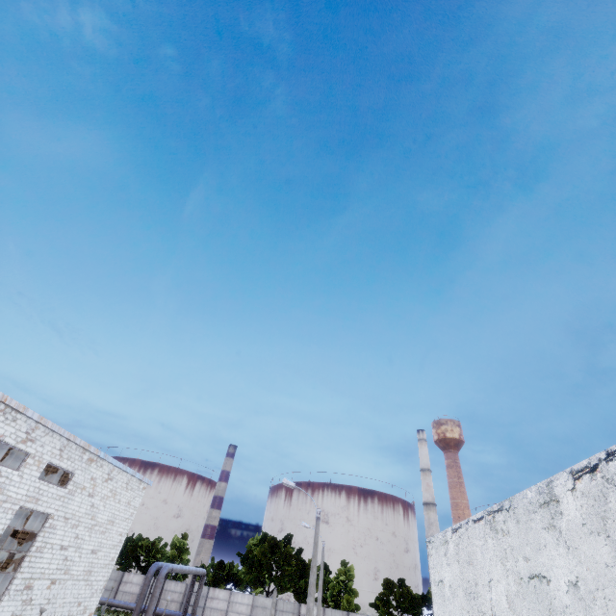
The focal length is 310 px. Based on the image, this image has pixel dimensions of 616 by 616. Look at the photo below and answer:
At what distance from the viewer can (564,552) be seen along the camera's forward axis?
6035 millimetres

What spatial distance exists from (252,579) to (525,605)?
44433mm

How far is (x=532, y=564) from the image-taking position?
275 inches

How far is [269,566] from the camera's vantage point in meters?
40.1

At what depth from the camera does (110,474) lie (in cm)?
2595

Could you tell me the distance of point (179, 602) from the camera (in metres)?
37.9

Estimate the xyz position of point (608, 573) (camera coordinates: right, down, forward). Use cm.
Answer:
(493, 435, 505)

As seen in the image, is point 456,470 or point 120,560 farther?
point 456,470

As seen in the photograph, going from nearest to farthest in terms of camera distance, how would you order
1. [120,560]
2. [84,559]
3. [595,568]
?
[595,568]
[84,559]
[120,560]

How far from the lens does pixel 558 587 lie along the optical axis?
6.14 metres

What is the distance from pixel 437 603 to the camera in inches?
511

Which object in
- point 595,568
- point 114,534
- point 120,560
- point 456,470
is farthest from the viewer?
point 456,470

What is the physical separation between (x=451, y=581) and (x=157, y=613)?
4099 centimetres

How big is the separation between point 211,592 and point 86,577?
21.1 metres

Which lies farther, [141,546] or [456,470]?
[456,470]

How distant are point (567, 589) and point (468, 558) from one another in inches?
209

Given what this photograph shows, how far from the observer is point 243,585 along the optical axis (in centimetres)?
4381

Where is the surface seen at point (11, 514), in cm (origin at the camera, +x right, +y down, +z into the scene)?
(-1753, 1219, 1819)

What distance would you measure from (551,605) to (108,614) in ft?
165

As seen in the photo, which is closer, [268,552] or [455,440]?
[268,552]

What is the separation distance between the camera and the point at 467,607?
10.1 meters

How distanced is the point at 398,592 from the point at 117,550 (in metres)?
33.7

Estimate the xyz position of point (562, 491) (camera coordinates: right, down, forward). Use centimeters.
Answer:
(511, 368, 618)
